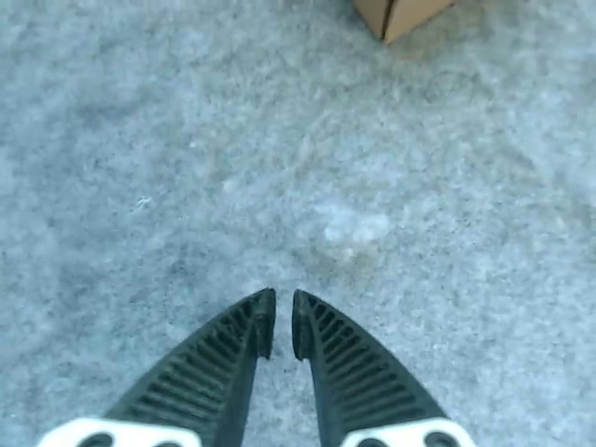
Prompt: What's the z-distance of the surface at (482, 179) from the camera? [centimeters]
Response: Estimated at 14.1 centimeters.

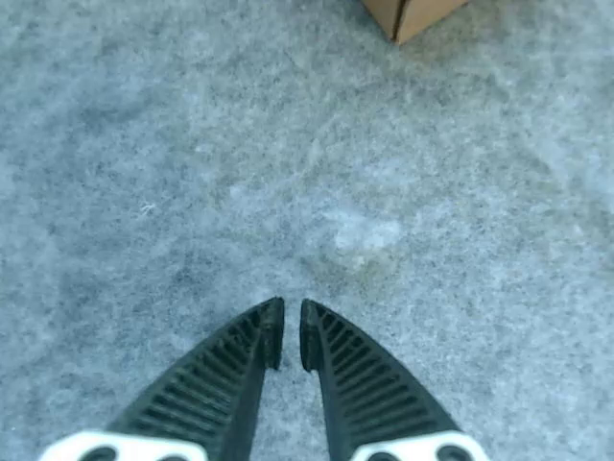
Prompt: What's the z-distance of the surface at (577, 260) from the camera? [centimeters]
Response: Estimated at 13.7 centimeters.

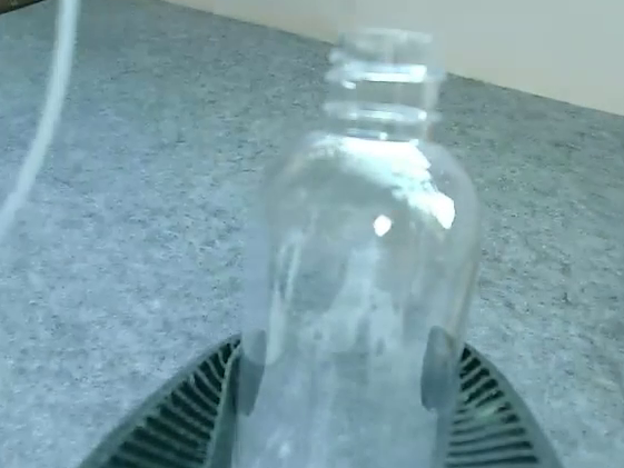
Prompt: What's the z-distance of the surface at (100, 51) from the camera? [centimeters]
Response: Estimated at 49.1 centimeters.

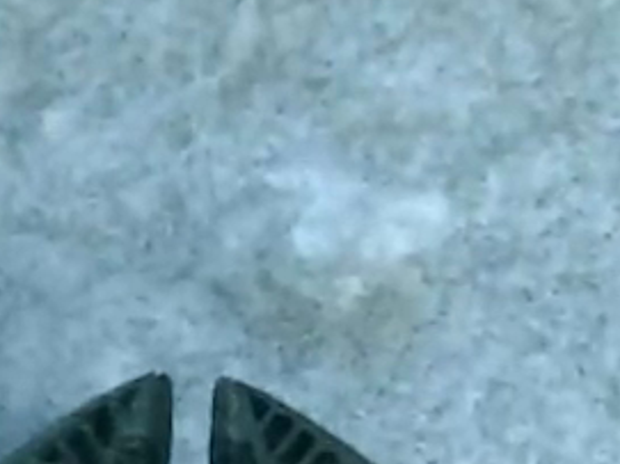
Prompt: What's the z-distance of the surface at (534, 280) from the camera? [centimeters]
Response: Estimated at 14.1 centimeters.

